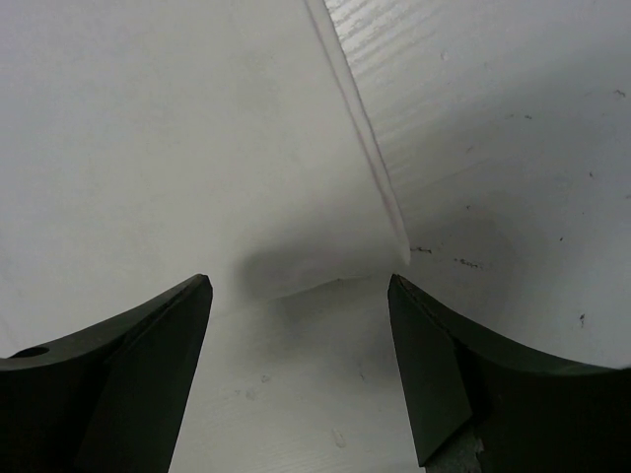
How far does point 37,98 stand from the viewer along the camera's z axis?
163mm

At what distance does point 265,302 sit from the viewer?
180 mm

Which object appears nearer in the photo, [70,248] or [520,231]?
[520,231]

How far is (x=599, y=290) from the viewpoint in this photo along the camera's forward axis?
0.152 m

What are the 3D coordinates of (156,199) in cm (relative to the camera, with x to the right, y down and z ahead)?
(-7.1, -1.9, 17.1)

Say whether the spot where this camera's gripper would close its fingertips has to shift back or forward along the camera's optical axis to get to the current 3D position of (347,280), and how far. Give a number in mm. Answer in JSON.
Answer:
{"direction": "forward", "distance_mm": 20}

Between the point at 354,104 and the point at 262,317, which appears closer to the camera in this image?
the point at 354,104

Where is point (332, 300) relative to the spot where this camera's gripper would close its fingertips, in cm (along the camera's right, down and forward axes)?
(1.4, 0.9, 2.5)

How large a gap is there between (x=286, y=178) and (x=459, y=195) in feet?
0.225

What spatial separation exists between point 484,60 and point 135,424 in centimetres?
15.0

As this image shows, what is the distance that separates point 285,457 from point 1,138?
21.4 cm

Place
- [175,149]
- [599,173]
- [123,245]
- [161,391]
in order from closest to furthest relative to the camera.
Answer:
[161,391]
[599,173]
[175,149]
[123,245]

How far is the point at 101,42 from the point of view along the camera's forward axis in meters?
0.150

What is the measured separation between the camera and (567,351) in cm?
16.4

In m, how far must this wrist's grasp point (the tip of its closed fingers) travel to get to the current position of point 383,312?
0.045

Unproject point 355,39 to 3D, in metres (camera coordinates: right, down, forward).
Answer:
(0.014, -0.072, 0.135)

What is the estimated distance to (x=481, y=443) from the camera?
0.069 meters

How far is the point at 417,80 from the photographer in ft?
0.448

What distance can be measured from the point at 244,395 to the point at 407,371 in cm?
11.3

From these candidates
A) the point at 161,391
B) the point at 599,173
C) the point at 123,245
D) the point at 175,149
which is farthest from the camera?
the point at 123,245

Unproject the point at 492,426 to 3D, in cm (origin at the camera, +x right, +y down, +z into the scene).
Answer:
(3.0, 3.1, 6.5)

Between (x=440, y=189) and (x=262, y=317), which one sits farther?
(x=262, y=317)

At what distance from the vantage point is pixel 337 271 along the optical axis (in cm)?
16.8

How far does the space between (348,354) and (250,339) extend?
48 mm

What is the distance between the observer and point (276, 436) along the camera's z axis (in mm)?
210

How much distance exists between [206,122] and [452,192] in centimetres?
10.1

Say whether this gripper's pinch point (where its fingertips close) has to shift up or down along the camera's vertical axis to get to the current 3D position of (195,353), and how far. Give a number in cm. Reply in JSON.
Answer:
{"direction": "down", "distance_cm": 2.1}
